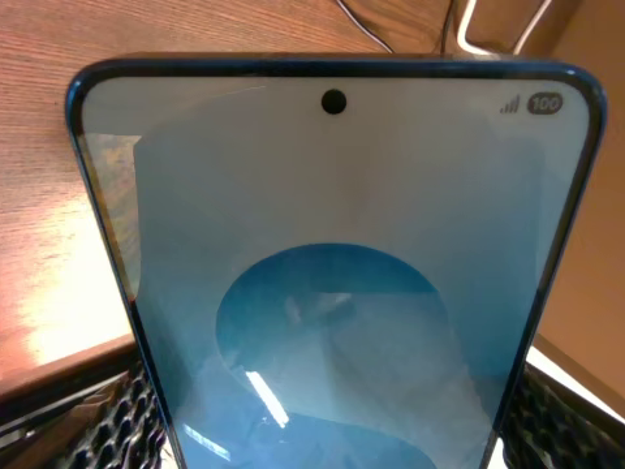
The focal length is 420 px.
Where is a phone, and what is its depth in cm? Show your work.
Position in the image: (333, 194)
Endpoints: (112, 261), (557, 261)
Apparent size = 557 - 112 = 445 px
True size ≈ 7.6 cm
Distance = focal length · true size / apparent size = 420 · 7.6 / 445 = 7.2 cm
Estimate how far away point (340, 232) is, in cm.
7.0
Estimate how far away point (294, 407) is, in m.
0.089
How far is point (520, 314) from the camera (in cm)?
7.6
